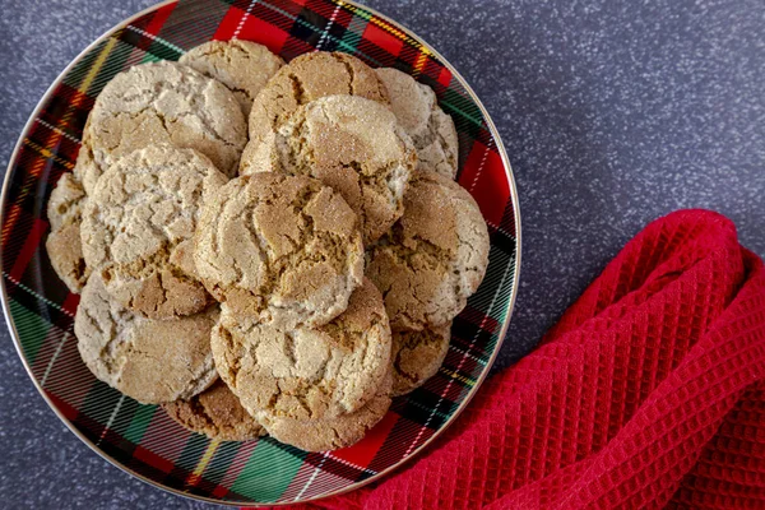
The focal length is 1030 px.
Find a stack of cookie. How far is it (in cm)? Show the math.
Location: (265, 240)
Edges: (51, 205), (483, 274)
Span in the image = √((483 - 51)² + (274 - 205)²) = 437 px
True span ≈ 19.1 cm
Distance from the camera = focal length · true span / span in the image = 1030 · 19.1 / 437 = 45.0 cm
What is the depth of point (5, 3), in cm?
49.6
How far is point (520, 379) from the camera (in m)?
0.493
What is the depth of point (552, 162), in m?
0.515
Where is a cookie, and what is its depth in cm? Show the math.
Location: (306, 361)
Edges: (218, 372), (389, 348)
Span in the image = √((389 - 218)² + (372 - 348)²) = 173 px
True span ≈ 7.4 cm
Distance from the camera = focal length · true span / span in the image = 1030 · 7.4 / 173 = 44.1 cm
